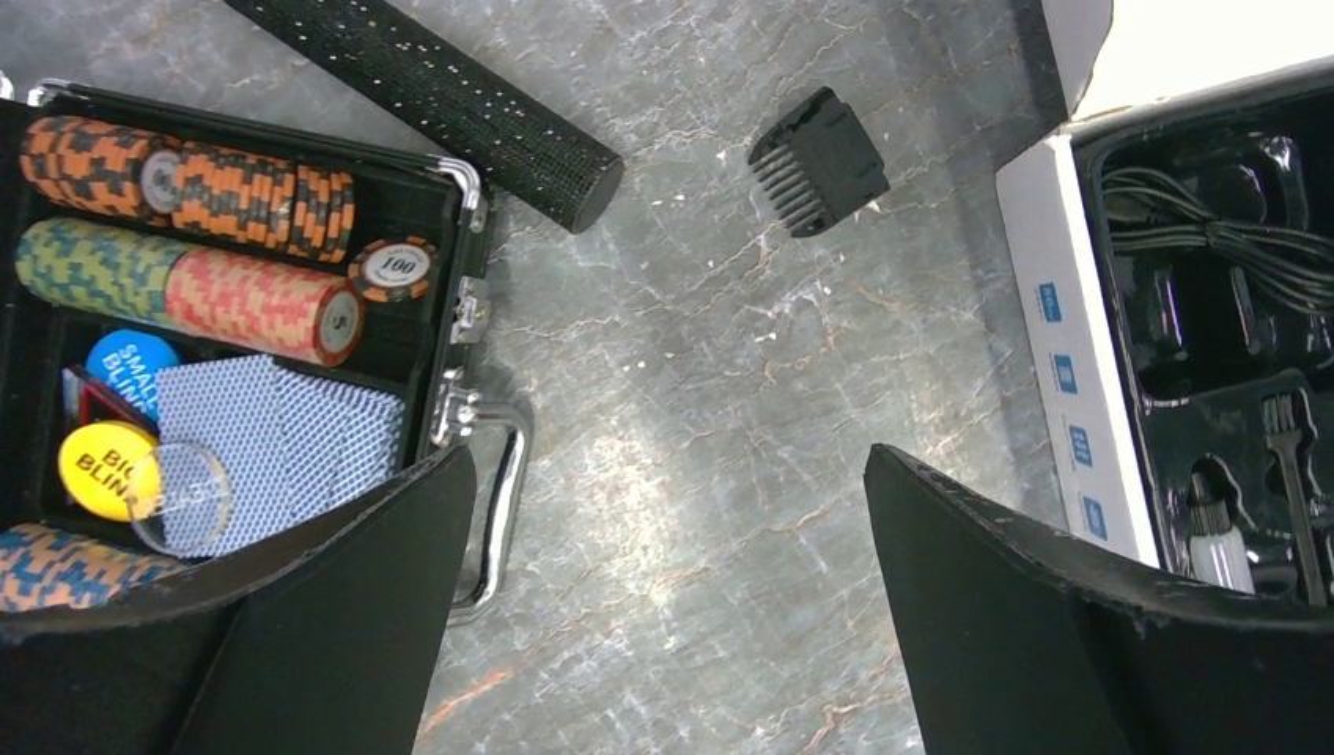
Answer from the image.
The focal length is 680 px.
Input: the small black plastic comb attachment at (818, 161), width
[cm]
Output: 4.9 cm
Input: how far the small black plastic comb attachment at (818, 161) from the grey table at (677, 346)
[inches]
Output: 4.0 in
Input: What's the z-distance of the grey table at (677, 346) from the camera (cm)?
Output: 31.1 cm
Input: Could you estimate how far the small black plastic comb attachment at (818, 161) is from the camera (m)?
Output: 0.292 m
